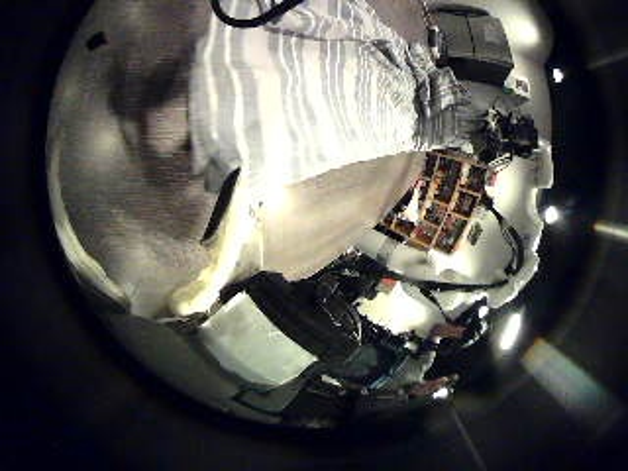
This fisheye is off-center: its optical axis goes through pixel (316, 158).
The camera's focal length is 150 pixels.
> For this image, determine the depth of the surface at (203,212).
~10.2 centimeters
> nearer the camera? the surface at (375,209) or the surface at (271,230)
the surface at (271,230)
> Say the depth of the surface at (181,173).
~8.5 centimeters
